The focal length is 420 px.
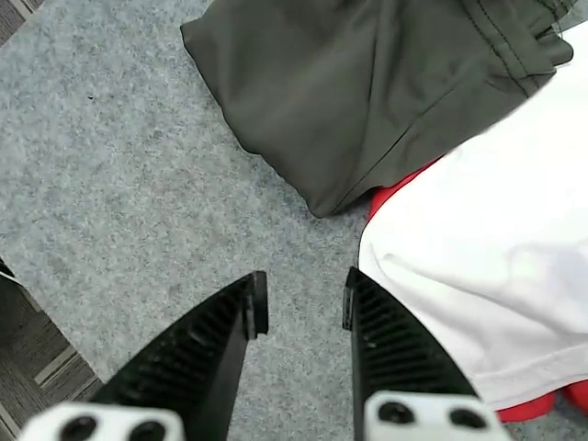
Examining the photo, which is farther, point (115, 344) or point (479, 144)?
point (115, 344)

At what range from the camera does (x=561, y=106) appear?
21.2cm

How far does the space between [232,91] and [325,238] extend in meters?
0.10

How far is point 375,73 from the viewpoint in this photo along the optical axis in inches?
8.70

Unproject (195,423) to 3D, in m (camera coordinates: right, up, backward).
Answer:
(-0.016, -0.037, -0.075)

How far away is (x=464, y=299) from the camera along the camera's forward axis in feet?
0.65

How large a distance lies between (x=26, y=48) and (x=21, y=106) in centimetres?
3.9

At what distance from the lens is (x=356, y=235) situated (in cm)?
25.2

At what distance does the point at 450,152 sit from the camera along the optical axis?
0.733ft

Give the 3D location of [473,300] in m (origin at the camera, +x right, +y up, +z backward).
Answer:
(0.090, -0.040, -0.197)

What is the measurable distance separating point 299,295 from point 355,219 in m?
0.06

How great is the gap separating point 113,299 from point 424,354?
236 mm

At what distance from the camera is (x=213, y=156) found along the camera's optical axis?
0.873 ft

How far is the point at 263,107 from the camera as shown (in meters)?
0.23

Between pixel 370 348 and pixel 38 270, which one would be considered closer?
pixel 370 348

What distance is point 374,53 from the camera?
225mm

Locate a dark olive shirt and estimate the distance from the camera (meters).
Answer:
(367,83), 0.223 meters

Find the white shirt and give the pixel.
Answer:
(478, 249)

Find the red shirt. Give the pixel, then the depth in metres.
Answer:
(395, 188), 0.228 metres

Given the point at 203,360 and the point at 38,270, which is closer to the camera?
the point at 203,360
